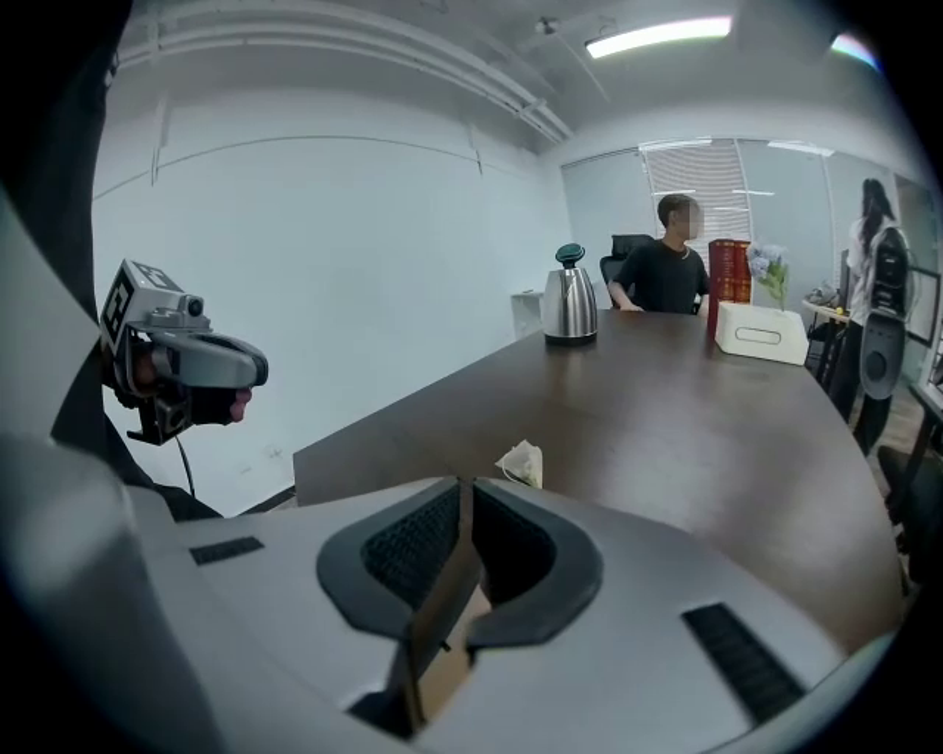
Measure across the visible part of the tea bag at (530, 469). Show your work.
Real span ≈ 5.3 cm
Endpoints: (509, 449), (543, 482)
Span in pixels = sqrt((543 - 509)^2 + (482 - 449)^2) = 47 px
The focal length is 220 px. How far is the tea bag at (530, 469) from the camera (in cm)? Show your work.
Depth = focal length * real span / span in pixels = 220 * 5.3 / 47 = 24.8 cm
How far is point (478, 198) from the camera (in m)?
1.781
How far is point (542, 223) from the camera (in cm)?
238.7
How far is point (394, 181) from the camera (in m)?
1.302
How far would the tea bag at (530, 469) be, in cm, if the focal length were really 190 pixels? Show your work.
Depth = focal length * real span / span in pixels = 190 * 5.3 / 47 = 21.4 cm
